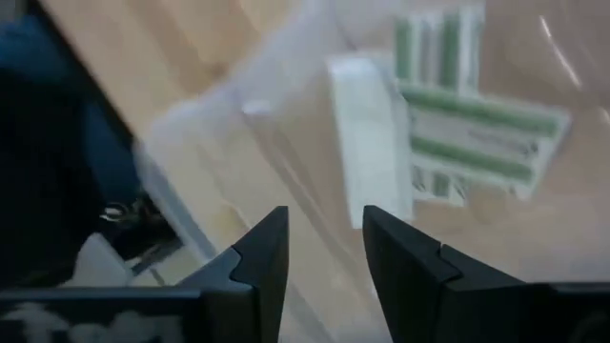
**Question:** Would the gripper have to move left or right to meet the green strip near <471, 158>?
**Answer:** right

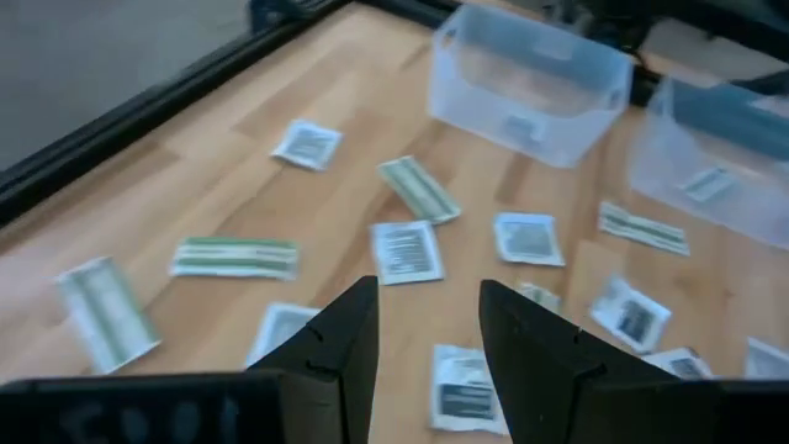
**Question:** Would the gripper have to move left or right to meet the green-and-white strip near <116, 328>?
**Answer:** left

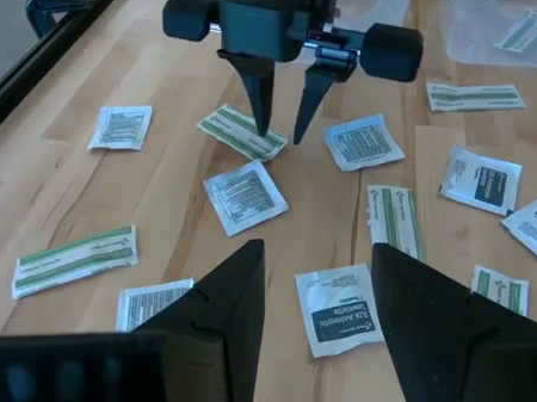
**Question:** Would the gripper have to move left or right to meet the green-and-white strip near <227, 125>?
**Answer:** left

